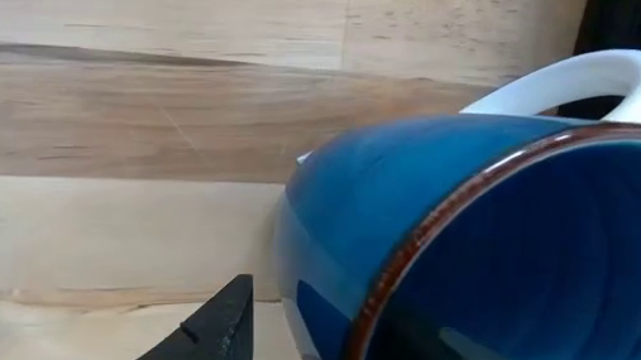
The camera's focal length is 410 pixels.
Would the gripper's fingertips pass the mug at pixel (540, 234) on a forward move of 4 cm? Return a boolean. true
gripper close to the mug at pixel (540, 234): should it move right or left to back off? left
Assume the white handle at pixel (602, 73) stays where it is. Does the gripper need to move right to align with it? Return a boolean. true
To get the white handle at pixel (602, 73) to the mug at pixel (540, 234), which way does it have to go in the frame: down or up? down
